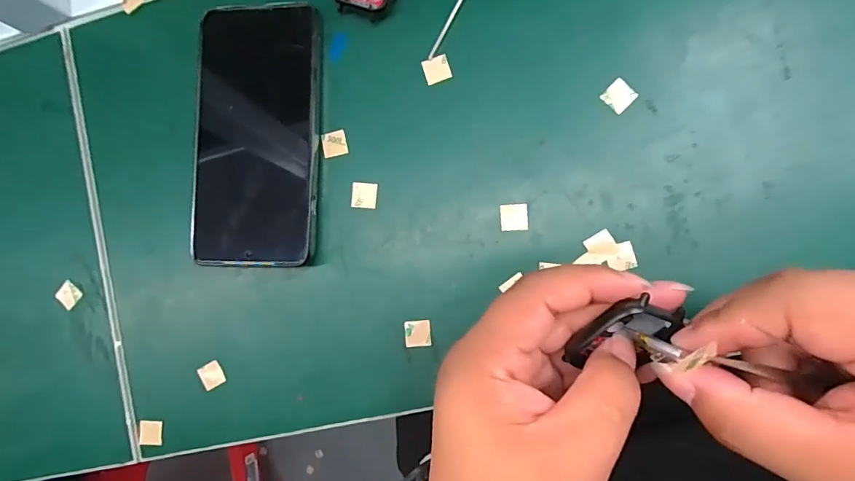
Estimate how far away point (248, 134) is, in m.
0.284
